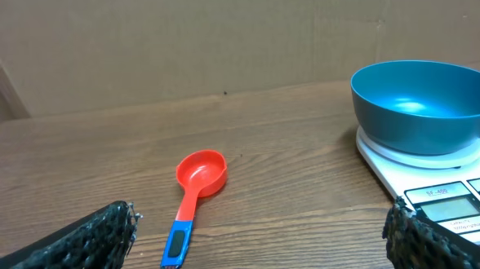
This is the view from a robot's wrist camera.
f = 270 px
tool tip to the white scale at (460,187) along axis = 15 centimeters
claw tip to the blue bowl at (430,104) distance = 38 centimeters
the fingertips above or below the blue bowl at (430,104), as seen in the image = Below
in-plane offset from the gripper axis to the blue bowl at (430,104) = Right: 24 centimeters / down: 7 centimeters
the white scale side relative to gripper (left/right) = Right
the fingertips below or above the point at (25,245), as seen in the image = Above
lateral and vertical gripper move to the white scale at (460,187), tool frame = Right: 21 centimeters / down: 11 centimeters
